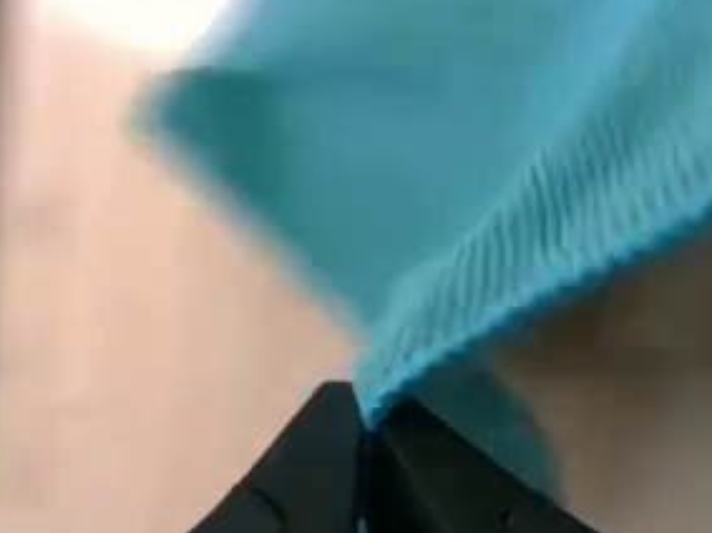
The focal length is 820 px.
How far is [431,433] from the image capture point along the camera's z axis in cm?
8.8

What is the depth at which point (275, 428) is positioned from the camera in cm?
27.5

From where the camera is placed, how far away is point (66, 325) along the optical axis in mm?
348

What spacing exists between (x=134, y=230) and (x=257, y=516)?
26.8 cm

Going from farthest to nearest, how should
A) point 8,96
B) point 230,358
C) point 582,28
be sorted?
1. point 8,96
2. point 230,358
3. point 582,28

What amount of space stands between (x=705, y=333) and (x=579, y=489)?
0.051 m

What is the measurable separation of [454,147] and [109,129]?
174 mm

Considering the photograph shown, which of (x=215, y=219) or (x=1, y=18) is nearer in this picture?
(x=215, y=219)

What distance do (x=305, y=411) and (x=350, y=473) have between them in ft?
0.059

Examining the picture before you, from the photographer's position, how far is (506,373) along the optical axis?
226mm

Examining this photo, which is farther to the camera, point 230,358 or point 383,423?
point 230,358

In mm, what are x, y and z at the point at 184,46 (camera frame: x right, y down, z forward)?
(-64, -81, 300)

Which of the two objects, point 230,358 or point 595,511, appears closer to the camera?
point 595,511

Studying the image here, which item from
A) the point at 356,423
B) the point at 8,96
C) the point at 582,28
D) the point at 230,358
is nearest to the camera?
the point at 356,423

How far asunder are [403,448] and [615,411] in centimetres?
13.9

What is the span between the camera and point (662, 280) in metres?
0.201

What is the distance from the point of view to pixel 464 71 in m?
0.213

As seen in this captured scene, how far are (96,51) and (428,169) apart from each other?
0.185 metres

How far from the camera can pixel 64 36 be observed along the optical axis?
34.6cm

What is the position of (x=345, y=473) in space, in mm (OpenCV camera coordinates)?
(-1, 20, 77)

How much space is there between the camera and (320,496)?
72mm

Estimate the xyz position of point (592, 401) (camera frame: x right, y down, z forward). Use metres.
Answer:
(0.060, 0.034, 0.212)

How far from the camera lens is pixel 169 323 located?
30.8 cm
